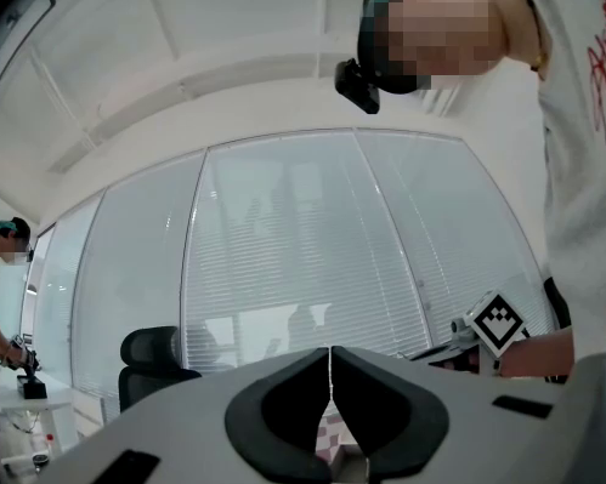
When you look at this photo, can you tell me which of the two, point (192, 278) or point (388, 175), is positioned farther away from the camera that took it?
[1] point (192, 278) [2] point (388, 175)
2
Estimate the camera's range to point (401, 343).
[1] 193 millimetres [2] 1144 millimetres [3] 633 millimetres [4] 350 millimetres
3
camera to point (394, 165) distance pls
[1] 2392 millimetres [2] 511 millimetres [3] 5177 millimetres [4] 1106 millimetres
4
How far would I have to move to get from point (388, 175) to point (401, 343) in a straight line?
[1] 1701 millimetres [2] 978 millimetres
2
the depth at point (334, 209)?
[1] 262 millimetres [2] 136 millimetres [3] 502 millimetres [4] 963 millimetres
4
